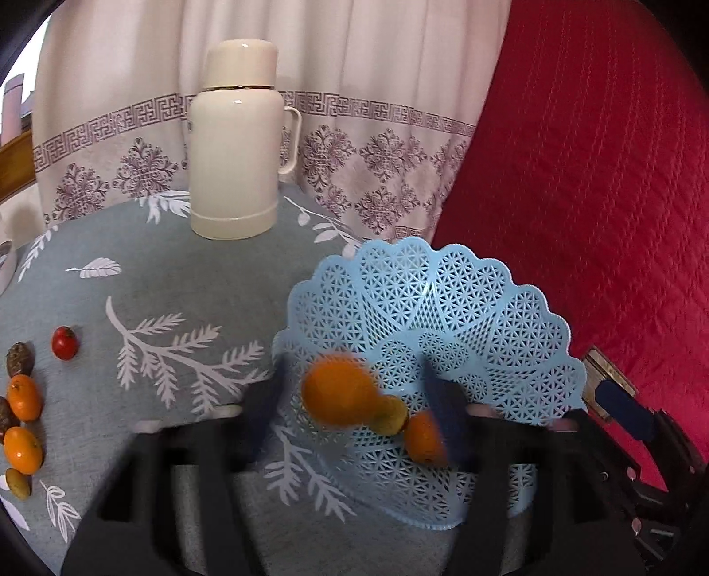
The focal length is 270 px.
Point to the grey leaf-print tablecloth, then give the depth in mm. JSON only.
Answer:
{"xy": [177, 275], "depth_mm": 239}

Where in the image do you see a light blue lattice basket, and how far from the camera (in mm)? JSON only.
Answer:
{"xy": [448, 306], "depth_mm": 237}

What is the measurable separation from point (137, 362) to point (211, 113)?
0.251 metres

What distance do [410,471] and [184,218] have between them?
15.93 inches

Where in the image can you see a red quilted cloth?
[598,177]

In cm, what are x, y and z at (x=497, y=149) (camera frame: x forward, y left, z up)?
(78.8, -52.7, 50.9)

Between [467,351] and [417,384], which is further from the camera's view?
[467,351]

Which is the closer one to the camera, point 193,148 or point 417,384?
point 417,384

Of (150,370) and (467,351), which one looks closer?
(150,370)

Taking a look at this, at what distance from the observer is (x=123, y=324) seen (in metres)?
0.177

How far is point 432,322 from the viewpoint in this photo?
235 mm

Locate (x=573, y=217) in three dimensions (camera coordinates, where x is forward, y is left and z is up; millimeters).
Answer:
(617, -689, 227)

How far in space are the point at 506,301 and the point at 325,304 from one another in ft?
0.522

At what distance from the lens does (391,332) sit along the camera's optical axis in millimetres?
227

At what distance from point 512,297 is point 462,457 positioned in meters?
0.195

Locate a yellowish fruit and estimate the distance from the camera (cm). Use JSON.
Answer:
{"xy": [392, 419], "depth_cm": 14.4}

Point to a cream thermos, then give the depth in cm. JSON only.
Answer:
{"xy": [237, 146], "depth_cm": 24.9}

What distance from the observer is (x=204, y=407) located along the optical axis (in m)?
0.149

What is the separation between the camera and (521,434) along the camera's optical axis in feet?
0.202

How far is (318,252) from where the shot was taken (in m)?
0.301

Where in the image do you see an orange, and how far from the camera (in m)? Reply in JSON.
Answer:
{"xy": [337, 390], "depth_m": 0.101}

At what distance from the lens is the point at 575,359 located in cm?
14.8

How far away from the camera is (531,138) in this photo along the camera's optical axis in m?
0.675
